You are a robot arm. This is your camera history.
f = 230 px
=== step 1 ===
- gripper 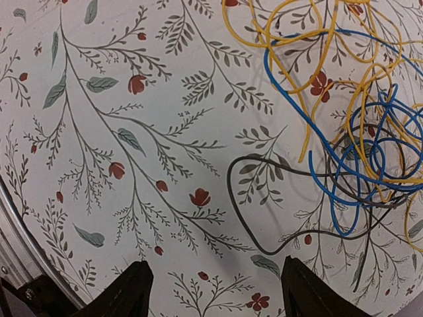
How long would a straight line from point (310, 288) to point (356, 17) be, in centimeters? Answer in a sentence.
The direct distance between point (310, 288) and point (356, 17) works out to 17.3 centimeters.
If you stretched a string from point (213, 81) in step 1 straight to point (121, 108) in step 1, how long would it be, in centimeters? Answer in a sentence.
The vector from point (213, 81) in step 1 to point (121, 108) in step 1 has a length of 6.0 centimeters.
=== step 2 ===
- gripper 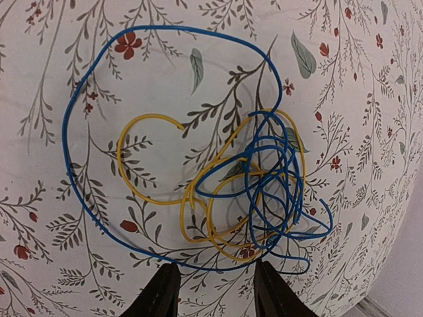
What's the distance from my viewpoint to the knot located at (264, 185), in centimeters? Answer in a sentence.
The distance between the lens and the knot located at (264, 185) is 15.0 centimeters.
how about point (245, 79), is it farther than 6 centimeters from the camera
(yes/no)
Yes
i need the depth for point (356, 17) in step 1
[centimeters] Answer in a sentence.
The camera sees point (356, 17) in step 1 at a depth of 11.8 centimeters.
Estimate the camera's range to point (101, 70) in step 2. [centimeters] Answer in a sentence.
The z-distance from the camera to point (101, 70) in step 2 is 9.7 centimeters.
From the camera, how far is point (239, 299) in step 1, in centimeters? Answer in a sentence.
The range from the camera to point (239, 299) in step 1 is 14.7 centimeters.
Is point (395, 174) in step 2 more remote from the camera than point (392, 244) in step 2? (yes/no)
No
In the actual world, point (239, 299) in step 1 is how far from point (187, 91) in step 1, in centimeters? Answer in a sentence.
In the real scene, point (239, 299) in step 1 and point (187, 91) in step 1 are separated by 15.2 centimeters, point to point.
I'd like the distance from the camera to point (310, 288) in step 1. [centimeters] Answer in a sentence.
The camera depth at point (310, 288) in step 1 is 6.6 centimeters.
